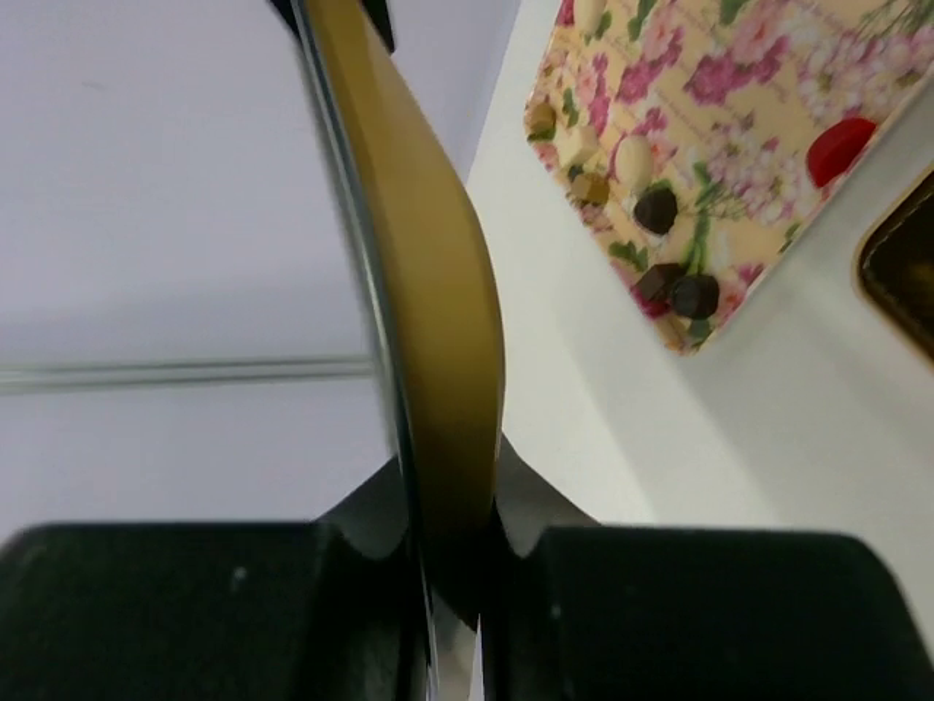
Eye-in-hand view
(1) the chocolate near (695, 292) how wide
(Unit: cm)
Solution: I'd say 2.7 centimeters.
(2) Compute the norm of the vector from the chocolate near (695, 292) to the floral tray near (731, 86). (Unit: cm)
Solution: Somewhere around 11.5 centimeters.
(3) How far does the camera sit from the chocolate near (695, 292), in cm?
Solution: I'd say 33.2 centimeters.
